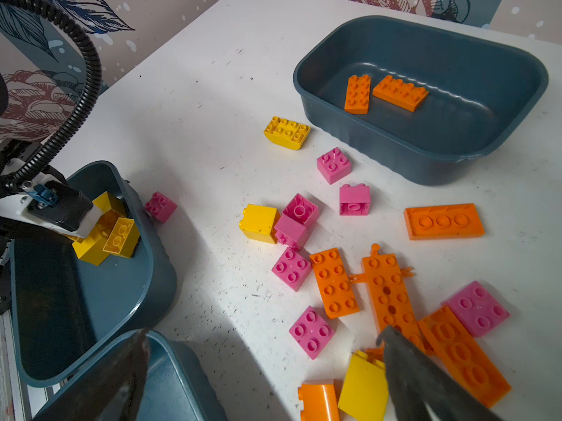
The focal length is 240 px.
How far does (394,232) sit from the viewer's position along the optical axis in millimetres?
271

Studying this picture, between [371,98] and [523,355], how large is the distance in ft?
1.019

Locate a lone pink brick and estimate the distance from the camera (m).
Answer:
(161, 206), 0.329 m

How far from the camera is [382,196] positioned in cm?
29.2

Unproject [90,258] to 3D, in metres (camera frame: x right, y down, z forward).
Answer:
(-0.262, 0.061, 0.310)

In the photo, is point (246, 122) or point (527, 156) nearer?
point (527, 156)

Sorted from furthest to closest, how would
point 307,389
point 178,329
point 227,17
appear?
point 227,17
point 178,329
point 307,389

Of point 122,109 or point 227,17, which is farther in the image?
point 227,17

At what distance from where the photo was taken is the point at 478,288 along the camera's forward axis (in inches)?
8.52

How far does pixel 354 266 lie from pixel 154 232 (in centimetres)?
25.6

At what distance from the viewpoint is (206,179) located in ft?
1.177

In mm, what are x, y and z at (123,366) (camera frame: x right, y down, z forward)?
(-52, 48, 76)

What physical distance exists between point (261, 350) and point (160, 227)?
0.699ft

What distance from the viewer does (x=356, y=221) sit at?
285mm

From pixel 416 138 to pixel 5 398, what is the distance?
0.590m

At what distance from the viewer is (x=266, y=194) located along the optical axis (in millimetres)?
326

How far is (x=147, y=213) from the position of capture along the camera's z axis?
1.105 feet

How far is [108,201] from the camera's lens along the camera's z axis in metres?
0.334
